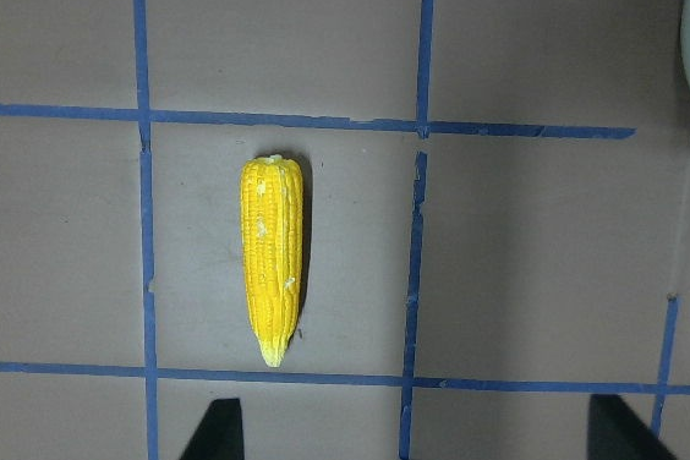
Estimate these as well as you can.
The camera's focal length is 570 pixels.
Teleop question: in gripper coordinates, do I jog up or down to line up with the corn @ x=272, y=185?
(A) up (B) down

(A)

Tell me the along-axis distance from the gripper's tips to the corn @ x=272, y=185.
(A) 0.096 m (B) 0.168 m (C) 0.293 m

(C)

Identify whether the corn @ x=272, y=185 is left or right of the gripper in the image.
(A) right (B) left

(B)

